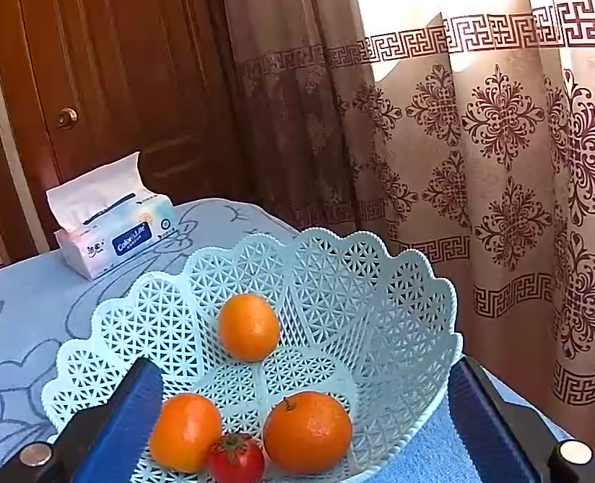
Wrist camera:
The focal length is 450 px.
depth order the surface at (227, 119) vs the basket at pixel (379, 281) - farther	surface at (227, 119)
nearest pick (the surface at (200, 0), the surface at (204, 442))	surface at (204, 442)
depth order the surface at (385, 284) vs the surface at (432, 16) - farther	surface at (432, 16)
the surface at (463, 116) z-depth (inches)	22
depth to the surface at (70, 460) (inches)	3
